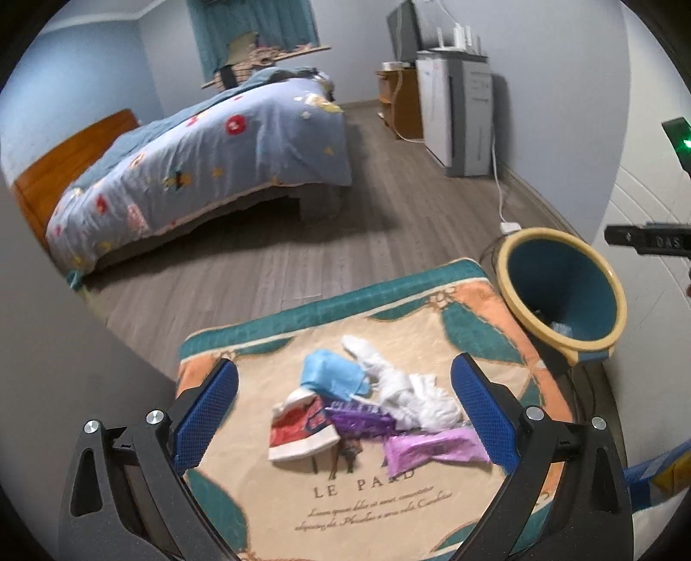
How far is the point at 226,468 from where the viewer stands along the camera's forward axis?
0.249 metres

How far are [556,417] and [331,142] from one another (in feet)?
2.796

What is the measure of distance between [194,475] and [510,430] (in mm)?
370

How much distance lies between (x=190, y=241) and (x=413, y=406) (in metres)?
1.217

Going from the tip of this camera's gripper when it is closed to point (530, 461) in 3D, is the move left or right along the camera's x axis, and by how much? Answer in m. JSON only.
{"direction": "right", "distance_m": 0.047}

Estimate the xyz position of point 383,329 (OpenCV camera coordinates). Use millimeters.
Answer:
(50, 60, 354)

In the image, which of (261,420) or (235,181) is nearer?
(261,420)

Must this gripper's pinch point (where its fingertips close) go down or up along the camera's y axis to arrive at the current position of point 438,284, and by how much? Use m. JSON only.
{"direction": "up", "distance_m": 0.035}

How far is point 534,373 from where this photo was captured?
0.838 feet

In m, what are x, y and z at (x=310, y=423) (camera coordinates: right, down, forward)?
(-0.038, 0.149, 0.258)

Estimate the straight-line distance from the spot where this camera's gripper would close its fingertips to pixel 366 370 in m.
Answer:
0.192

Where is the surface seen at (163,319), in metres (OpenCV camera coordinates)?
(-0.658, 0.122, 0.787)

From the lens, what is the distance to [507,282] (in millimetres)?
332

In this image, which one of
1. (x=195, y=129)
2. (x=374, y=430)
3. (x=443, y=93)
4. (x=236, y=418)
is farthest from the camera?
(x=443, y=93)

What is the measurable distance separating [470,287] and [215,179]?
2.862 ft

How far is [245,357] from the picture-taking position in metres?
0.355

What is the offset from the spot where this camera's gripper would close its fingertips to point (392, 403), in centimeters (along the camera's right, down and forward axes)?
(4.8, 8.9, 12.6)

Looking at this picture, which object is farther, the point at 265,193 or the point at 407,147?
the point at 407,147

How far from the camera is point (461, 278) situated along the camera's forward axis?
374mm

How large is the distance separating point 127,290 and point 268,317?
3.606 feet

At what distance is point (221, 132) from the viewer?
727 mm

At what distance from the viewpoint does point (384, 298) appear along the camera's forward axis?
377mm

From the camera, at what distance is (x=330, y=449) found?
26.2 cm

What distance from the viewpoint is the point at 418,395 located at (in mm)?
265

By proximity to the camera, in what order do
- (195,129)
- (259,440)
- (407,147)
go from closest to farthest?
(259,440) < (195,129) < (407,147)

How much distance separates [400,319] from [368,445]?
0.172 meters

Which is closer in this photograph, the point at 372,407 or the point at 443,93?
the point at 372,407
